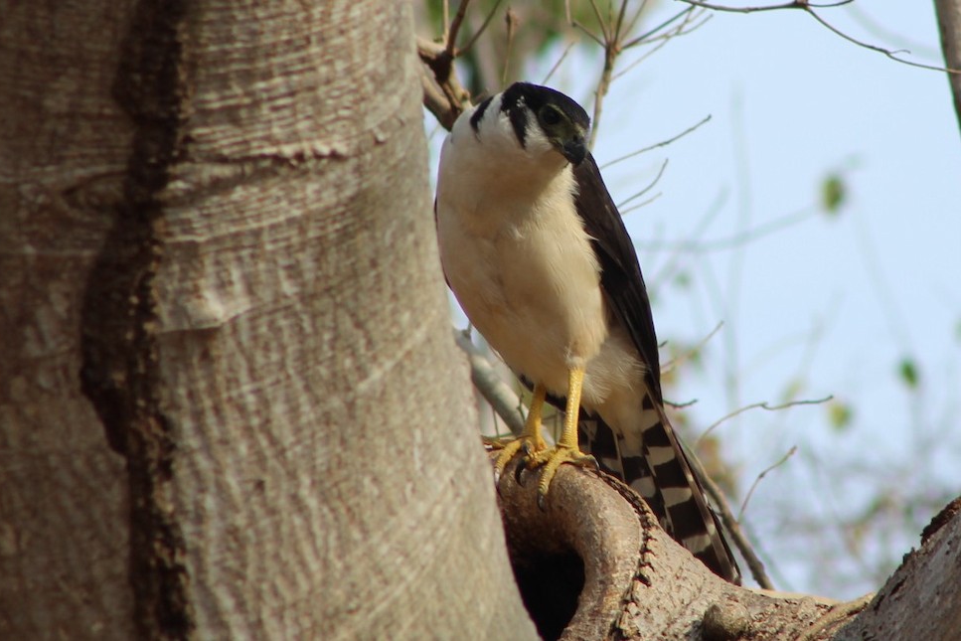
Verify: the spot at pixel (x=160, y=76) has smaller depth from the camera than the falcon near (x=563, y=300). Yes
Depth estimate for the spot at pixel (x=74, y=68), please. 85.9cm
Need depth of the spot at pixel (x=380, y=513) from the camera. 91.6cm
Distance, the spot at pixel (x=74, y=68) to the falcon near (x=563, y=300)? 77.6cm
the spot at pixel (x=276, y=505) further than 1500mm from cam No
